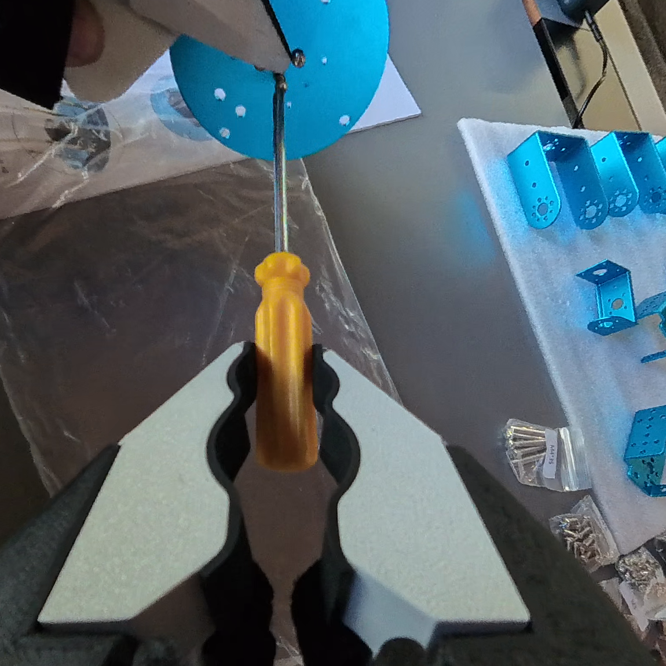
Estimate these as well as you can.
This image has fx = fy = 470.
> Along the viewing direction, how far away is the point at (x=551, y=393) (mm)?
319 mm
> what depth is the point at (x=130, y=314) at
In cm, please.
20.1 cm
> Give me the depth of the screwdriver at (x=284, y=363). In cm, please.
13.6 cm
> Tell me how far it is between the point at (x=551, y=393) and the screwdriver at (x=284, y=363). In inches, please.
9.6 in
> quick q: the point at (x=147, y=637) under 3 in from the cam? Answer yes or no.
yes
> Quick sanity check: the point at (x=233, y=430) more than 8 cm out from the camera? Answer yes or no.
yes
